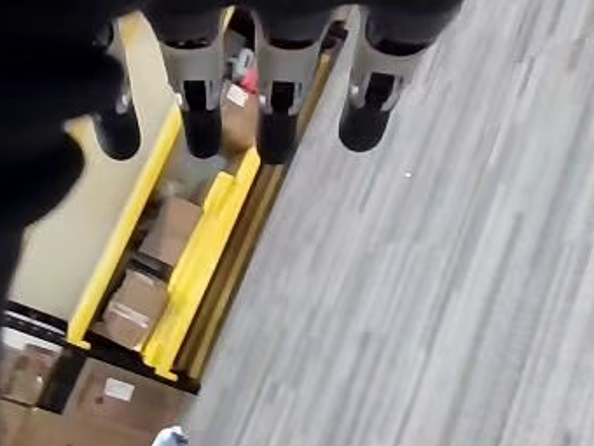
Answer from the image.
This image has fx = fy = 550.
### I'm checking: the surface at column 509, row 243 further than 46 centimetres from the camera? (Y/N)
Y

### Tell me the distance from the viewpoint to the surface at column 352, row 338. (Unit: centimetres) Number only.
130.9

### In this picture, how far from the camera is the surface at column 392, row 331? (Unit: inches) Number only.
46.9

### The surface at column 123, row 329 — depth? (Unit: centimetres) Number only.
202.2

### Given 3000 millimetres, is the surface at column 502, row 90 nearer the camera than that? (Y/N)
Y

